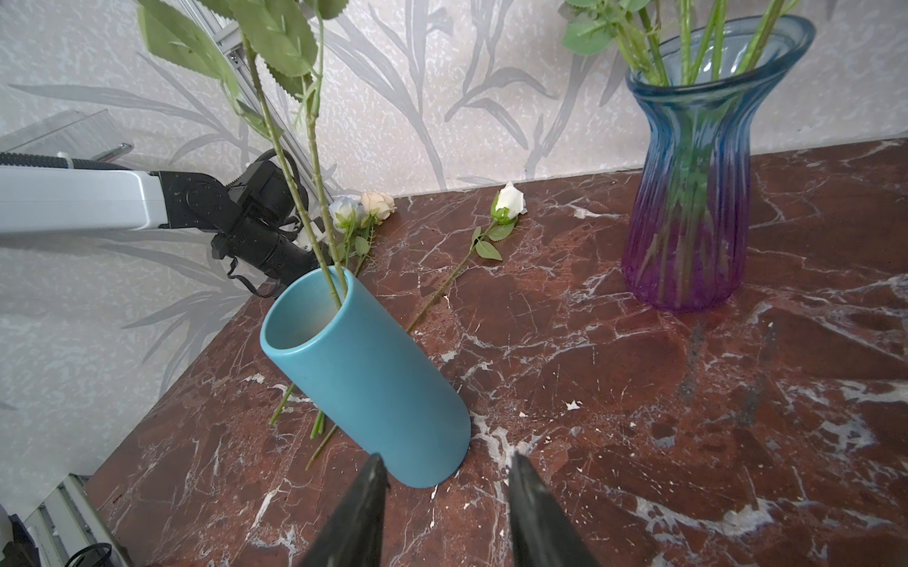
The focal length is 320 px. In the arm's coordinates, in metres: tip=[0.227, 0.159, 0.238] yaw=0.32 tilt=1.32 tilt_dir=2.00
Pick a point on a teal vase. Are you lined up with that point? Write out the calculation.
Teal vase: pixel (374, 383)
Spot straight below the gripper: below the picture
Error right in the picture ≈ -0.075 m
Error up in the picture ≈ 0.084 m
Picture right, in the arm's axes = (cos(yaw), sin(yaw)) = (cos(0.32), sin(0.32)) = (0.949, 0.315)
Picture up, in the arm's axes = (-sin(yaw), cos(yaw)) = (-0.315, 0.949)
Move = error right · picture right + error up · picture up = -0.075 · (0.949, 0.315) + 0.084 · (-0.315, 0.949) = (-0.098, 0.056) m
Goal = tip + move = (0.227, 0.159) + (-0.098, 0.056) = (0.129, 0.215) m
Distance to move = √((-0.098)² + 0.056²) = 0.113 m
Lined up (within 0.02 m)? 0.113 ≥ 0.02, so no
